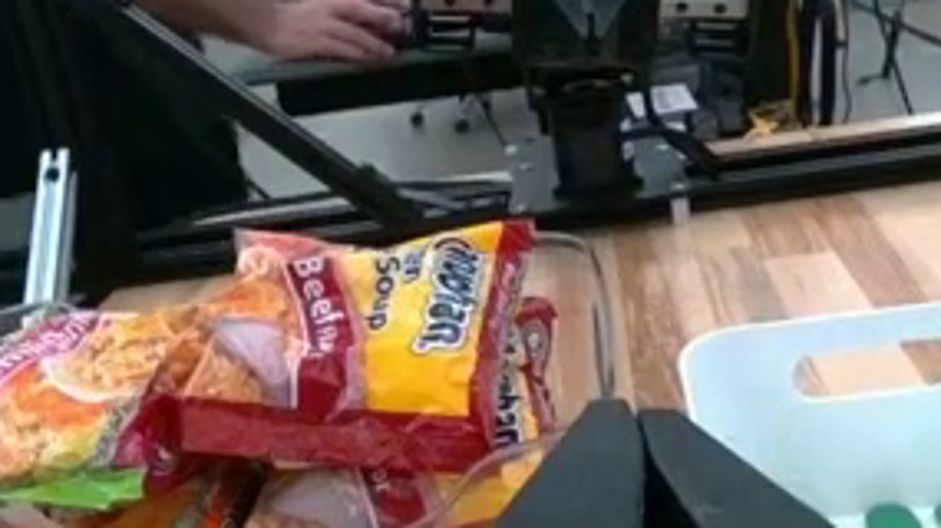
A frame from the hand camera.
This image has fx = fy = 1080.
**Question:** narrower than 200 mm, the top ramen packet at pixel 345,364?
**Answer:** yes

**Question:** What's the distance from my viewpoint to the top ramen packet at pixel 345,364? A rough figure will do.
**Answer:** 32 cm.

